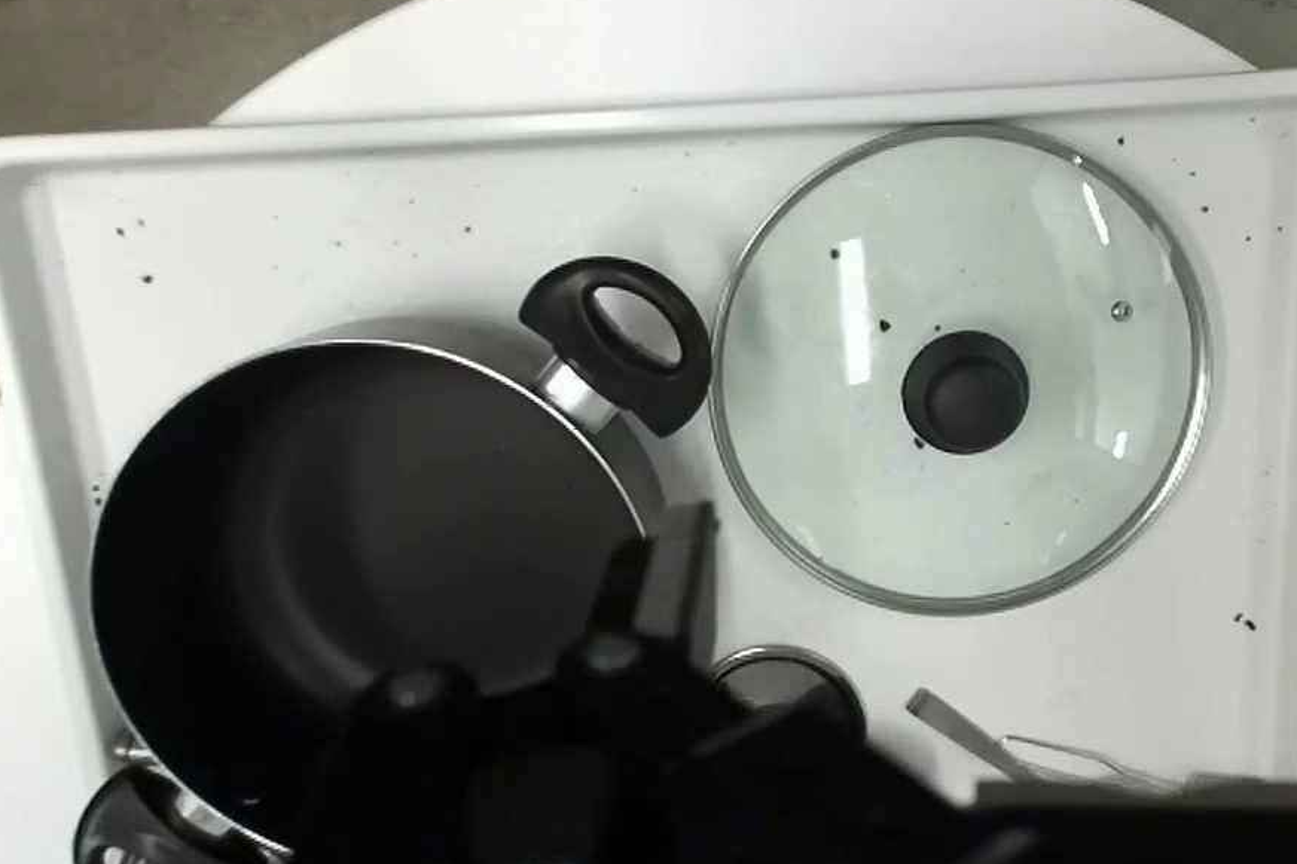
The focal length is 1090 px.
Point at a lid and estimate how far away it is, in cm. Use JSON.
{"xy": [951, 492], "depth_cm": 56.7}
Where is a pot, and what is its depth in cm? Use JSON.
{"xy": [400, 524], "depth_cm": 57.8}
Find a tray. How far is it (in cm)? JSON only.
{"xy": [652, 116], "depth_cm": 51.0}
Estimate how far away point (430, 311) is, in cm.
55.6
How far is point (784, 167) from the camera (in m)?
0.536
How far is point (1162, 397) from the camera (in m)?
0.548
